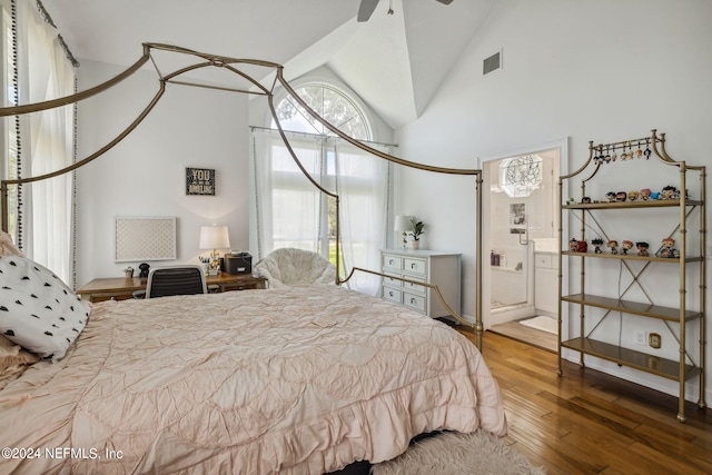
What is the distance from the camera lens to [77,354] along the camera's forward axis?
1.37m

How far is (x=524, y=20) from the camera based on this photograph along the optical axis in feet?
12.2

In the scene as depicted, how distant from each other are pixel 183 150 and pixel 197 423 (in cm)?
361

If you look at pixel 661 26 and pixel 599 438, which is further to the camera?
pixel 661 26

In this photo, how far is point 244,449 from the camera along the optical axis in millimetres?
1127

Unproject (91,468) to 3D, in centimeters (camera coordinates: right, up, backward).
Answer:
(-71, -62, -95)

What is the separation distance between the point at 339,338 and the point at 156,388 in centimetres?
71

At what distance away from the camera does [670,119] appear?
8.72 ft

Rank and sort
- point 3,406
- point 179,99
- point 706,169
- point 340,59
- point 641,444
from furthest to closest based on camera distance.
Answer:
point 340,59
point 179,99
point 706,169
point 641,444
point 3,406

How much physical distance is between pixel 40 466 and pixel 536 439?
2.30 m

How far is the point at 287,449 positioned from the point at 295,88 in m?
4.95

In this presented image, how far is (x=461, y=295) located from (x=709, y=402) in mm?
2456

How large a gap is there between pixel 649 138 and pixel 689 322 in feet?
4.60

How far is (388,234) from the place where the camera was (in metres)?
5.78

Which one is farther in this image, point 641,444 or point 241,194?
point 241,194

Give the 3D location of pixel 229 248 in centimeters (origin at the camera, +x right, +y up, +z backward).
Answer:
(-150, -13, -419)

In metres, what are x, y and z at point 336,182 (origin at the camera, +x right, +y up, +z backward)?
(-0.29, 0.81, -5.25)

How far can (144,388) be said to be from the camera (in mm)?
1123

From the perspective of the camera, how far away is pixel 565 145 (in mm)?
3352

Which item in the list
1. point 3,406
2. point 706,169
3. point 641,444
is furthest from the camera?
point 706,169

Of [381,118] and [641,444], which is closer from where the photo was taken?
[641,444]

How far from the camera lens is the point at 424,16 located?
13.1 ft

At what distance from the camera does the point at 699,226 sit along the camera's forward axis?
8.25 ft
